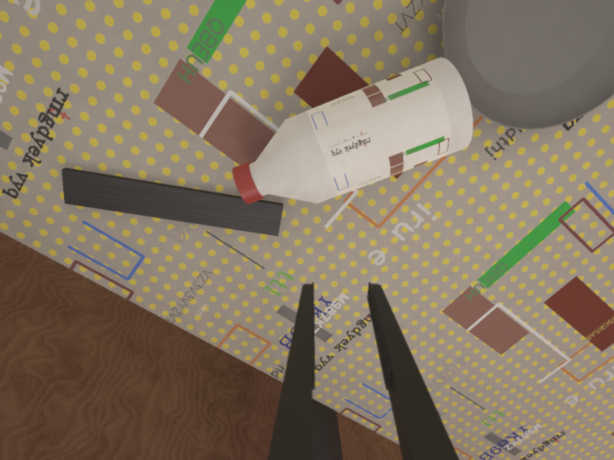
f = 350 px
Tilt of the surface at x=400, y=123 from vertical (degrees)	77°
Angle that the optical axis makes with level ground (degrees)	66°
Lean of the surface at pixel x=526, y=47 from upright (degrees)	90°
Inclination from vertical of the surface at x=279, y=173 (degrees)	57°
